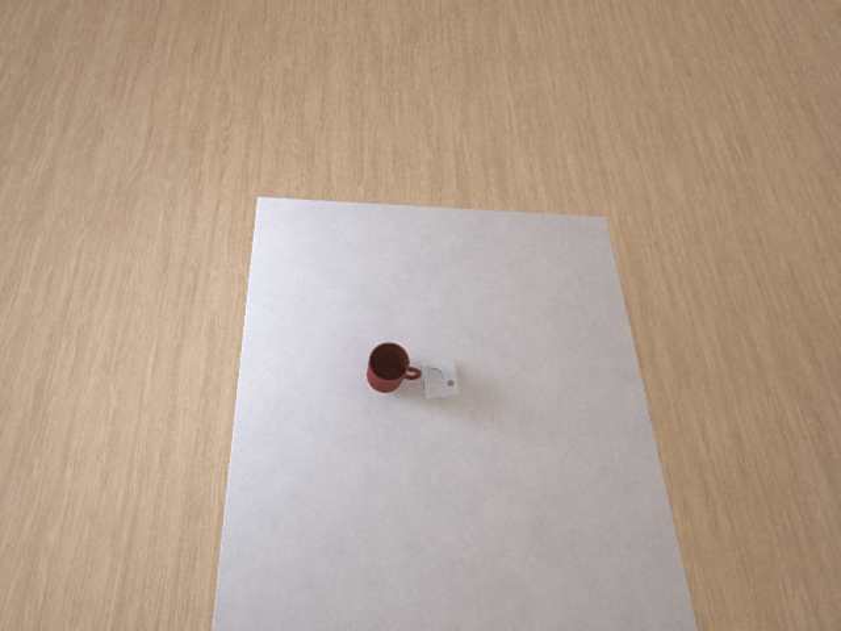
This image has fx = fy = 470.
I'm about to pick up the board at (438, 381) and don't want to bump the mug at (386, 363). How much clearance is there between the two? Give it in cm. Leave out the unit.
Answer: 2.5
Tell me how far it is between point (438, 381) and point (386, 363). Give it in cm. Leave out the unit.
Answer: 12.0
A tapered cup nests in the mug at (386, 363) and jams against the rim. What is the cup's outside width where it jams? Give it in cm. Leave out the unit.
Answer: 7.6
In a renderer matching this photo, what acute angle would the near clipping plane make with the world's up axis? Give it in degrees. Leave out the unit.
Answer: 66
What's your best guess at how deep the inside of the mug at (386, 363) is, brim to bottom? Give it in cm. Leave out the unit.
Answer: 9.7
